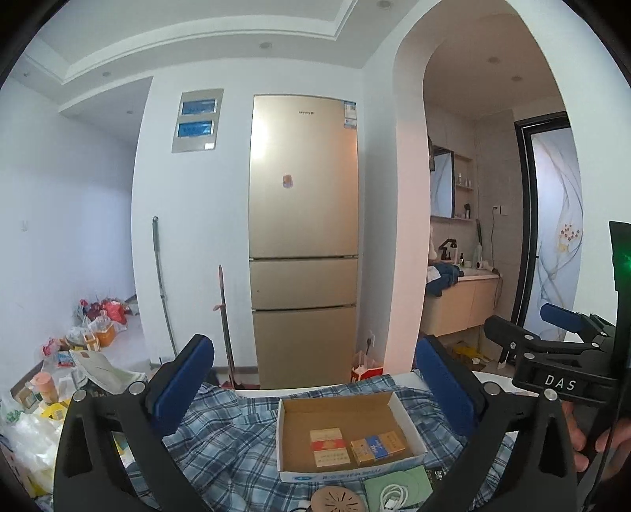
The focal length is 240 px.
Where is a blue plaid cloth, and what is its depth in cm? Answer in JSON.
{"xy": [222, 445], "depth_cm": 31.1}
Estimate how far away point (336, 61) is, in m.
1.388
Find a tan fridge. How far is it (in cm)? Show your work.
Pixel: (303, 153)
Opposite edges: (249, 242), (357, 242)
Size in pixels = 357 - 249 = 108 px
Actual size ~ 50.8 cm
Distance = focal length * actual size / size in pixels = 240 * 50.8 / 108 = 112.9 cm
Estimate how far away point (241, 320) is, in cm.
162.5
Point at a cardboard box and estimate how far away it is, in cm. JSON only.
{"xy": [360, 416], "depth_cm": 42.5}
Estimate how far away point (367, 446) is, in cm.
32.6
